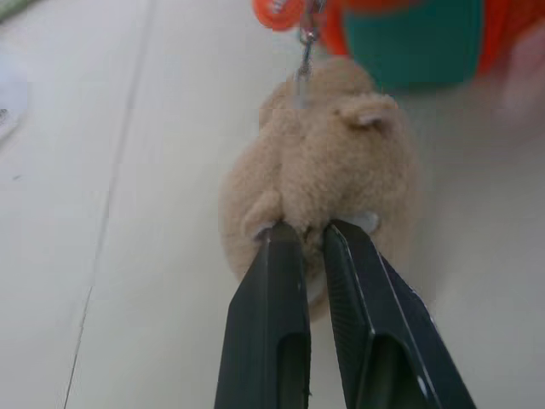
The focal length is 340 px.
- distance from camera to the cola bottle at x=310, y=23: not found
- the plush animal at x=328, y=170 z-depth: 90 mm
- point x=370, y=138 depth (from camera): 97 mm
